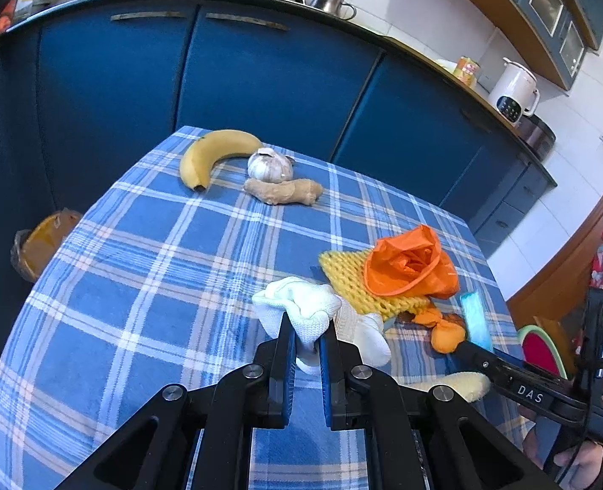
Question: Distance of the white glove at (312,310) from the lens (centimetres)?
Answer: Estimated at 10.5 cm.

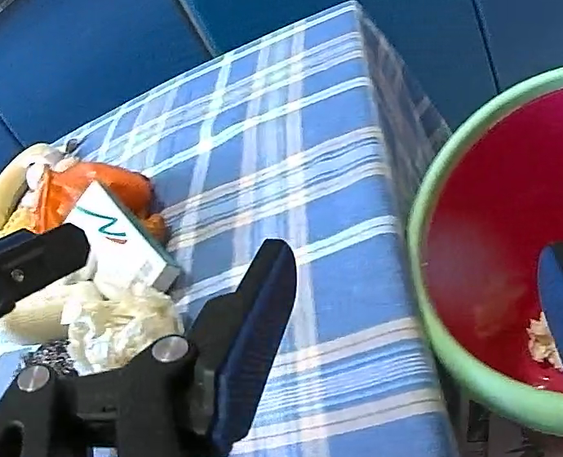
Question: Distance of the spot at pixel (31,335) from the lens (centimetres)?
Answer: Estimated at 29.6 cm.

